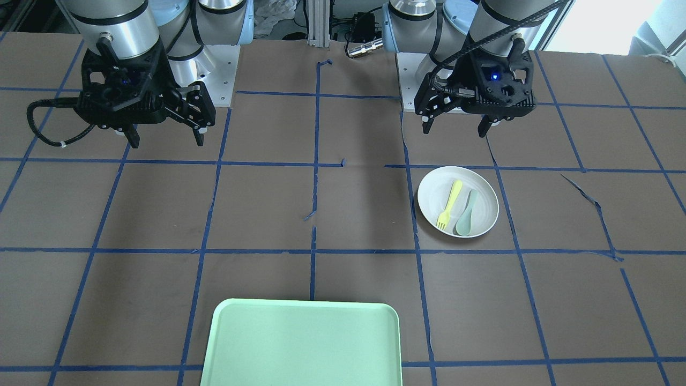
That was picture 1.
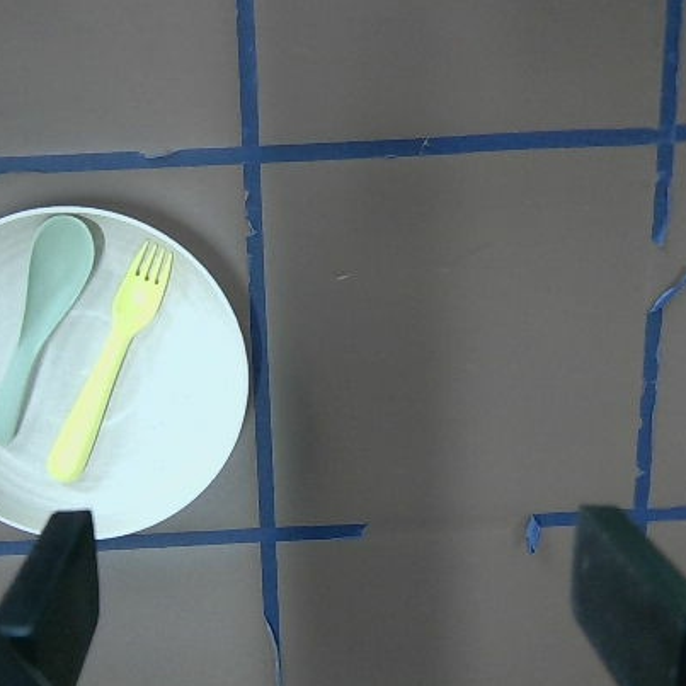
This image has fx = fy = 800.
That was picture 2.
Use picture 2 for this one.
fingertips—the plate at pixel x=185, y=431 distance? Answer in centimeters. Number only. 33.7
